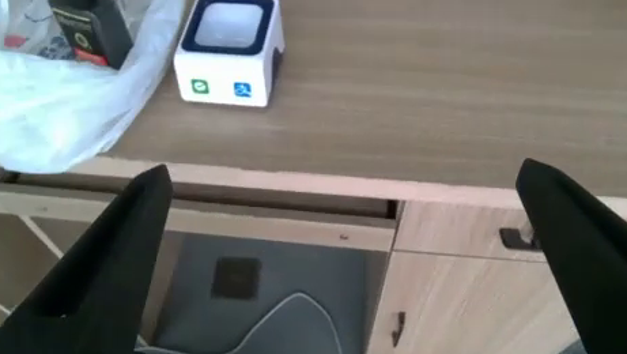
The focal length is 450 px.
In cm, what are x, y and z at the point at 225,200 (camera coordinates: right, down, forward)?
(-10.4, 2.8, 52.2)

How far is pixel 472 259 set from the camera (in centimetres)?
53.8

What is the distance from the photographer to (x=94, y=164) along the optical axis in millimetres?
444

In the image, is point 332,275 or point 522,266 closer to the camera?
point 522,266

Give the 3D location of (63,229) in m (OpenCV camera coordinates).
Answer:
(-0.399, 0.084, 0.694)

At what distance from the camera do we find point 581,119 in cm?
47.7

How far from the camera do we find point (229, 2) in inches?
19.65

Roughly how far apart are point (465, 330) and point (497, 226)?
32.6cm

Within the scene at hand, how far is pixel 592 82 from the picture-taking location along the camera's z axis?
51.3 centimetres

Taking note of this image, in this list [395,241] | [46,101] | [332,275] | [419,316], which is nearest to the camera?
[46,101]

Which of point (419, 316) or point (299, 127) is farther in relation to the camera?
point (419, 316)

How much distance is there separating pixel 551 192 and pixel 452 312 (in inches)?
24.99

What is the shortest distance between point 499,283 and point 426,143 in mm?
259

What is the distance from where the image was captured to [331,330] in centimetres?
105.4

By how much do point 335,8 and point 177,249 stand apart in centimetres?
81.4

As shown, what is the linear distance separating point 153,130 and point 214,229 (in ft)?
0.466

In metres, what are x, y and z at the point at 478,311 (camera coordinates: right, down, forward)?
(0.249, 0.204, 0.665)

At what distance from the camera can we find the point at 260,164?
43.6 centimetres

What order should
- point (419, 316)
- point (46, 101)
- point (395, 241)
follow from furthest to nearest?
point (419, 316), point (395, 241), point (46, 101)

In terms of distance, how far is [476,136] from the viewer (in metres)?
0.459

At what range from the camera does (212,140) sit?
0.457 meters

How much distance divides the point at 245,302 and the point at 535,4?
2.834ft

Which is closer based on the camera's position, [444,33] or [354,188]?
[354,188]
